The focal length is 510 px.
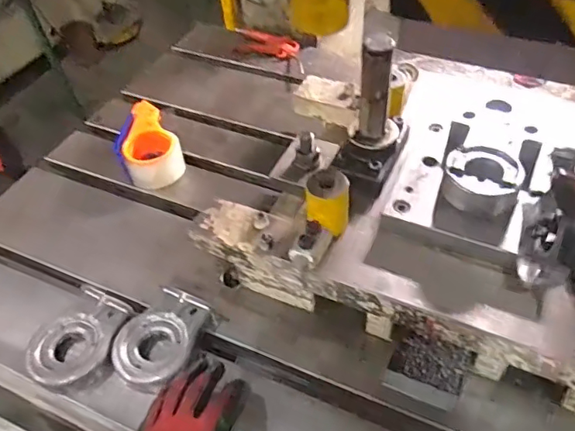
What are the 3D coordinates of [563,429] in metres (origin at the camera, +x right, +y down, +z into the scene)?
(0.302, 0.234, 0.543)

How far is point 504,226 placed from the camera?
0.587 m

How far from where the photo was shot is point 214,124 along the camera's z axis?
3.079 feet

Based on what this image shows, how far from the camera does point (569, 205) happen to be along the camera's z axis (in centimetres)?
40.3

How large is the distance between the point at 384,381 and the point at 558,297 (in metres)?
0.218

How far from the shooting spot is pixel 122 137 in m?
0.856

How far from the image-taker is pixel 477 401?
1.907ft

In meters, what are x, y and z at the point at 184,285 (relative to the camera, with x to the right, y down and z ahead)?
(-0.148, 0.101, 0.753)

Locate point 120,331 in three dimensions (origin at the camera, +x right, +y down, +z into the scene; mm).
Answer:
(-207, 144, 654)

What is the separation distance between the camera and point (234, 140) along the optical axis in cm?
92.9

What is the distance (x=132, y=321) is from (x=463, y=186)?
1.457 ft

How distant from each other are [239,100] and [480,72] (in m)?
0.794

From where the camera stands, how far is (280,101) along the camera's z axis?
1.004m

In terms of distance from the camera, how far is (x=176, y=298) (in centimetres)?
68.3

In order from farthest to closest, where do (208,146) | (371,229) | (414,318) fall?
1. (208,146)
2. (371,229)
3. (414,318)

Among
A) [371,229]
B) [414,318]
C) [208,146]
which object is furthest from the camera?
[208,146]

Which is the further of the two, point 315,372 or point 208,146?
point 208,146

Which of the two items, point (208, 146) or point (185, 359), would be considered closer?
point (185, 359)

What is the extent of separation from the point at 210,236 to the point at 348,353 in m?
0.228

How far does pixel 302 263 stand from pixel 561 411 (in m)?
0.335

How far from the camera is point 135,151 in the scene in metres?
0.853

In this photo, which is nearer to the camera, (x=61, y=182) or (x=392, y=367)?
(x=392, y=367)

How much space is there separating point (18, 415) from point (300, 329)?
4.493 feet
